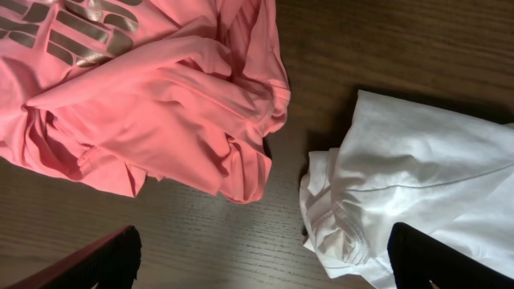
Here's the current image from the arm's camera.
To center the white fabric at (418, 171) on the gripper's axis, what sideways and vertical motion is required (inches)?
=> Move the gripper 5.6 inches right and 2.0 inches down.
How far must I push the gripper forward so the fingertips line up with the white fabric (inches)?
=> About 4.9 inches, forward only.
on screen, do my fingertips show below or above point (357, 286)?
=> The fingertips appear above point (357, 286) in the picture.
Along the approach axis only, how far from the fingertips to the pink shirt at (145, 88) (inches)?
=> Something like 5.1 inches.
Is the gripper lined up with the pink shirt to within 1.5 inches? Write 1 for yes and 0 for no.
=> 0
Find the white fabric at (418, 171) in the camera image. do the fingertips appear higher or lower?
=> In the camera image, the fingertips appear lower than the white fabric at (418, 171).
